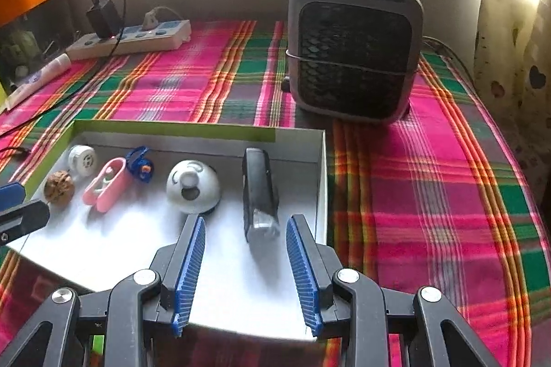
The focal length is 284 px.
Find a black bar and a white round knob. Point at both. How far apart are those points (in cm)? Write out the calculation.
Black bar: pixel (259, 196), depth ~ 17.8 cm
White round knob: pixel (192, 182), depth ~ 19.8 cm
Gap in the image plane ~ 4.7 cm
Depth gap = 19.8 - 17.8 = 2.0 cm
Total distance = sqrt(gap in the image plane**2 + depth gap**2) = sqrt(4.7**2 + 2.0**2) = 5.1 cm
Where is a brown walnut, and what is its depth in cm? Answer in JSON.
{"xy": [60, 188], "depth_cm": 20.3}
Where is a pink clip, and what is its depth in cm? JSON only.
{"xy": [105, 185], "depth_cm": 21.7}
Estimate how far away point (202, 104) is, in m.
0.30
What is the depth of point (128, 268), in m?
0.17
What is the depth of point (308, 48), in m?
0.22
